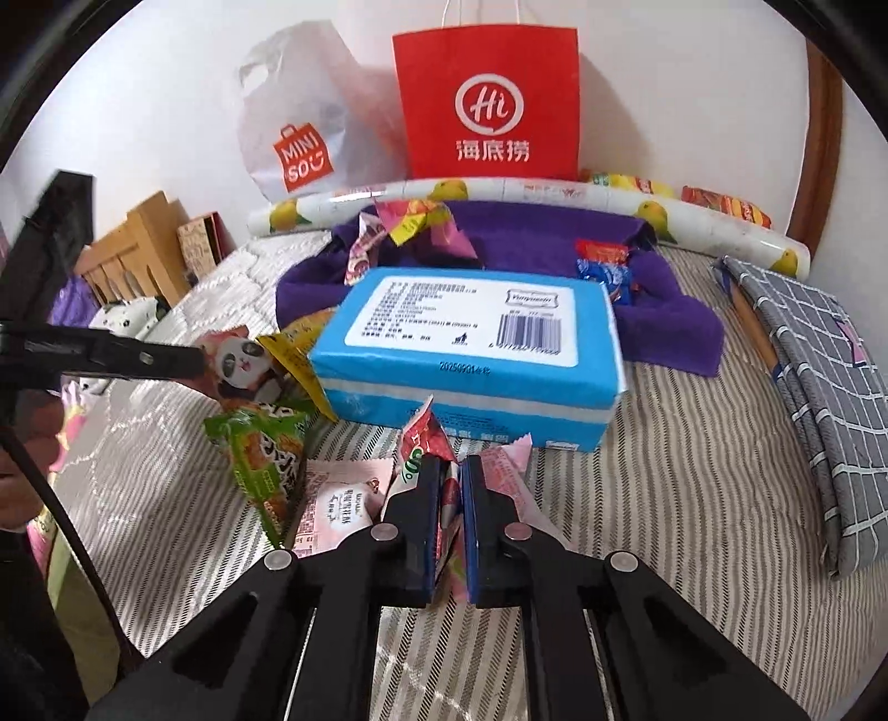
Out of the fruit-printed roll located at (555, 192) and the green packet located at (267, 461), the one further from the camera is the fruit-printed roll.
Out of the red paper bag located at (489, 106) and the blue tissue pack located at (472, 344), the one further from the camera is the red paper bag.
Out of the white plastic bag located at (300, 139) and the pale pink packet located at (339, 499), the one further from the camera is the white plastic bag.
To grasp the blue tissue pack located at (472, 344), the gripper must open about 98 millimetres.
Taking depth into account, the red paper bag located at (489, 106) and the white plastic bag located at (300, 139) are 262 millimetres apart.
